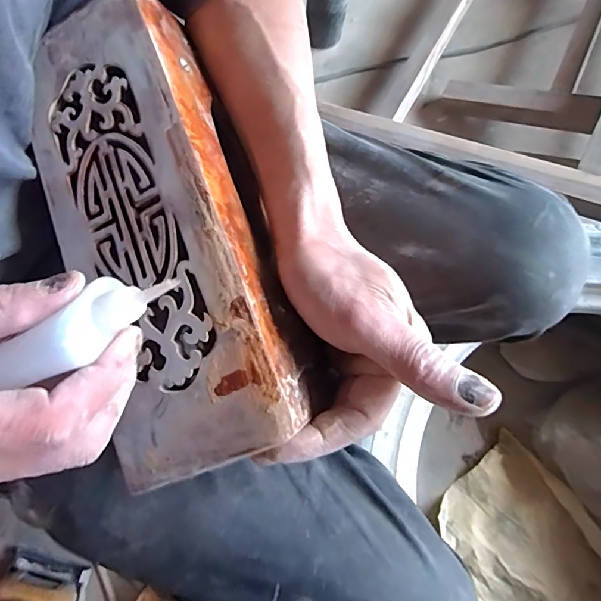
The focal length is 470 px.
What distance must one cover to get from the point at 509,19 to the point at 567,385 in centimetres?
64.9

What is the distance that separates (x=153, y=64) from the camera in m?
0.23

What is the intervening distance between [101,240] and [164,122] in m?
0.07

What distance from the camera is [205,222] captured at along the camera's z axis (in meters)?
0.23

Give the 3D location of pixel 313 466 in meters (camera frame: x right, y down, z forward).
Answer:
(0.006, 0.104, 0.330)

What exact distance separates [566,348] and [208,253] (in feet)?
2.23

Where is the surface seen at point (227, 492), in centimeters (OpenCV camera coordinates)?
(-4.5, 11.1, 30.4)

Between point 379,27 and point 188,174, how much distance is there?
75.9cm

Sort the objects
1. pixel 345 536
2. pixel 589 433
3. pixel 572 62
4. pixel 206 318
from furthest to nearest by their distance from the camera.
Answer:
pixel 572 62 → pixel 589 433 → pixel 345 536 → pixel 206 318

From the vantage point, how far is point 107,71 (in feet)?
0.80

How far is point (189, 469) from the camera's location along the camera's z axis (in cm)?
23.2

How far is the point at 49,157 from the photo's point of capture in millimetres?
253

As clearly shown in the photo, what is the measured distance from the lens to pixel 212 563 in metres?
0.29

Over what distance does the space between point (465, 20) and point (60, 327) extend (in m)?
0.92

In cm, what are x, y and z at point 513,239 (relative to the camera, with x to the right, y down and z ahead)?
(12.2, -3.8, 27.9)

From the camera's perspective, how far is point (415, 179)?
0.986 feet

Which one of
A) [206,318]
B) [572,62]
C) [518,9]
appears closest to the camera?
[206,318]

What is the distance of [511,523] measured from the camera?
697 mm

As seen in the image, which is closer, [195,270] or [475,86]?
[195,270]

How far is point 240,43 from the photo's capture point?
0.874 ft

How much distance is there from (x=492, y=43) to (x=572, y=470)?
69.4 centimetres

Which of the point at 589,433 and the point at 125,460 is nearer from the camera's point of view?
the point at 125,460

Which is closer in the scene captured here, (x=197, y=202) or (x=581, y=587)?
(x=197, y=202)
